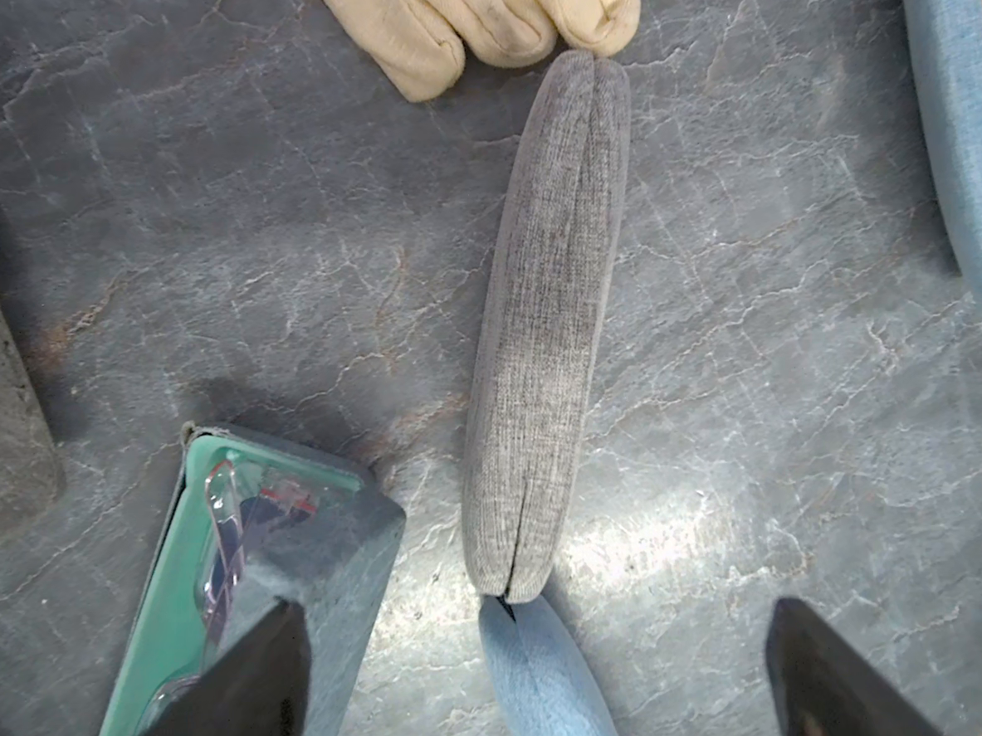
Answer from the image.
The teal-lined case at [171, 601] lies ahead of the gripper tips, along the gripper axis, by 70 millimetres.
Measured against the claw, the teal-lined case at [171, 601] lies left.
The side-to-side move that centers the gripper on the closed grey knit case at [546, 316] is 6 millimetres to the right.
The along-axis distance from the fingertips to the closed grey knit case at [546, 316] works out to 75 millimetres.
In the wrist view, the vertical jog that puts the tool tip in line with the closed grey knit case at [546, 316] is 18 millimetres up.
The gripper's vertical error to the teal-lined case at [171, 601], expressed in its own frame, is 84 millimetres down.
